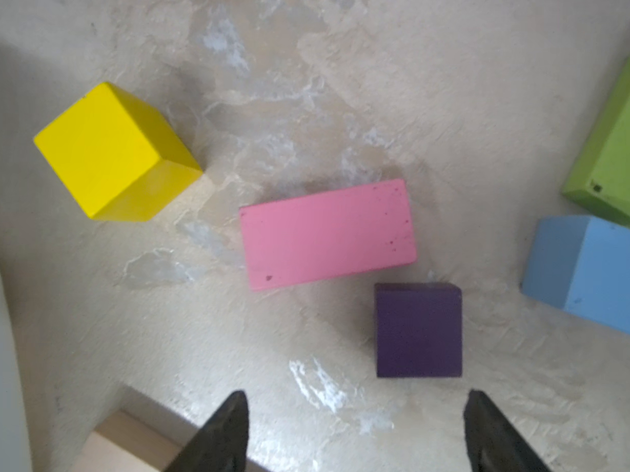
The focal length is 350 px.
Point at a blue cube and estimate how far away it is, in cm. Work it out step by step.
Location: (601, 269)
Edges: (584, 317), (616, 225)
Size in the image = sqrt((616 - 584)^2 + (317 - 225)^2) = 97 px
True size ≈ 2.9 cm
Depth = focal length * true size / size in the image = 350 * 2.9 / 97 = 10.5 cm
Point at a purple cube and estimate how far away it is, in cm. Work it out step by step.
Location: (416, 310)
Edges: (375, 330), (461, 329)
Size in the image = sqrt((461 - 375)^2 + (330 - 329)^2) = 86 px
True size ≈ 3.1 cm
Depth = focal length * true size / size in the image = 350 * 3.1 / 86 = 12.6 cm
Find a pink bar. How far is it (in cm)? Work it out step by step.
Location: (338, 233)
Edges: (244, 250), (411, 220)
Size in the image = sqrt((411 - 244)^2 + (250 - 220)^2) = 170 px
True size ≈ 6.1 cm
Depth = focal length * true size / size in the image = 350 * 6.1 / 170 = 12.6 cm
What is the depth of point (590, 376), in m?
0.139
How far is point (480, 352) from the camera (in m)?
0.139
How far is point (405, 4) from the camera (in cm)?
14.2
